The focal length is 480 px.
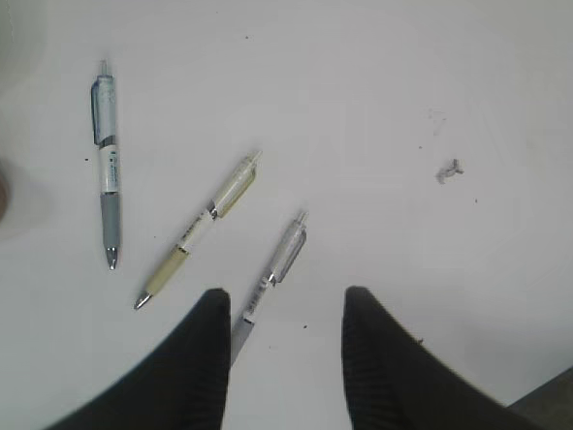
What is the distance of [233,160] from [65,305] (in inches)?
6.28

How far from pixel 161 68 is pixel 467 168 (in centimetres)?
25.4

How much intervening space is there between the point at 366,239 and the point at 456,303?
0.093 meters

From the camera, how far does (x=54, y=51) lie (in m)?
0.335

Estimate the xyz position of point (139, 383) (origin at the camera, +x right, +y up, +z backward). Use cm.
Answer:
(-2.4, -2.7, -7.8)

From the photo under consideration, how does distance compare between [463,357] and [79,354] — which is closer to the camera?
[79,354]

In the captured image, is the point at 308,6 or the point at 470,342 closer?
the point at 308,6

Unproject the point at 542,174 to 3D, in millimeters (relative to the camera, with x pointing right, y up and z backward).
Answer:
(214, 34, -405)

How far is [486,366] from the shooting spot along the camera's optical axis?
1.328 ft

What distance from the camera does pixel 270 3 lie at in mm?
359

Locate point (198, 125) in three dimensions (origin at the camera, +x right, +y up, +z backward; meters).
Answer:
(-0.066, 0.067, -0.354)

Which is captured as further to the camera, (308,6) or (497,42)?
(497,42)

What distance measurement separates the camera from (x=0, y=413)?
340 millimetres

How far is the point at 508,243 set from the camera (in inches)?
15.84

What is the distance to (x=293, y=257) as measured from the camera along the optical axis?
0.365 meters

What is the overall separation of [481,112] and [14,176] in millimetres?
360

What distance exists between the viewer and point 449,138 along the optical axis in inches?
15.31

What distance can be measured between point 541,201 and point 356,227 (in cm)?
16.1

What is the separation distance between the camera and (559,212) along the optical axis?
40.9cm

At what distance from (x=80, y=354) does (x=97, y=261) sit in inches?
2.69

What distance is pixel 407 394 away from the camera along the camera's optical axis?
75 millimetres
